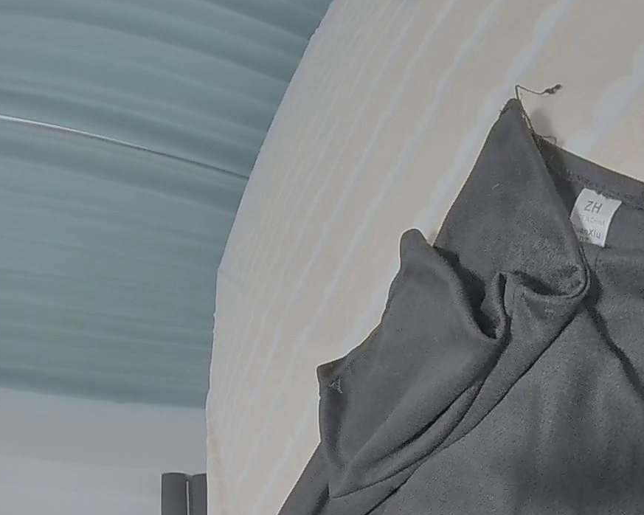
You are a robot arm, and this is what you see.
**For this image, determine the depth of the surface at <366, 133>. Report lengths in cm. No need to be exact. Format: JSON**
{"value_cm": 38}

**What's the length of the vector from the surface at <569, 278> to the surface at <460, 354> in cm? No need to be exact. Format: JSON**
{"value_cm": 5}

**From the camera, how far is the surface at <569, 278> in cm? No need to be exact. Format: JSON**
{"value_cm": 11}

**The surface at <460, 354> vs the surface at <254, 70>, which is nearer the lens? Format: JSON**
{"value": "surface at <460, 354>"}

